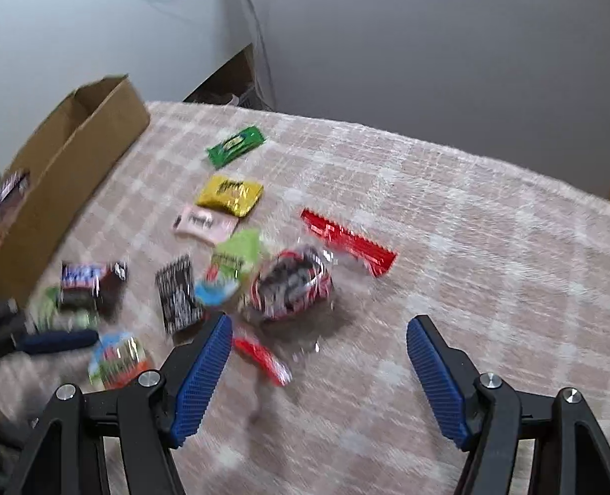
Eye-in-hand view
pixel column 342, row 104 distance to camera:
27.5 inches.
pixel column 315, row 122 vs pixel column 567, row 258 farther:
Pixel column 315, row 122.
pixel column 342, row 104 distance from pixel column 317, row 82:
3.2 inches.
